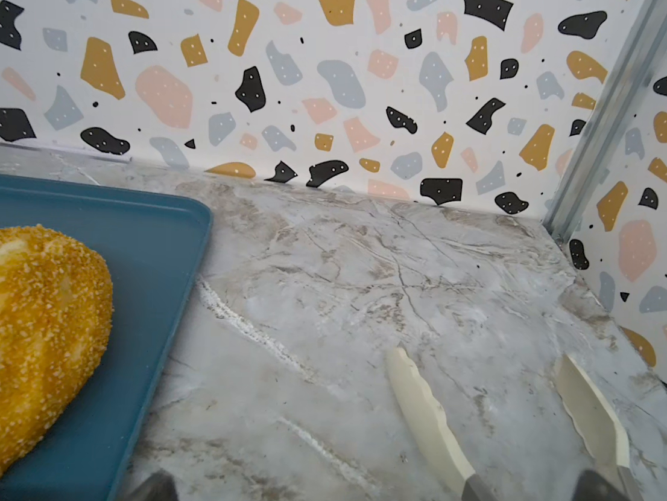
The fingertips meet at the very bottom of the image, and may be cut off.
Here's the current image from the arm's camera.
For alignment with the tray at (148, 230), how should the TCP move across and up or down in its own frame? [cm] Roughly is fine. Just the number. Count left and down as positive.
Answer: [+19, +4]
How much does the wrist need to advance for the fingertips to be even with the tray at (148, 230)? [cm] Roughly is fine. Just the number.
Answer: 26
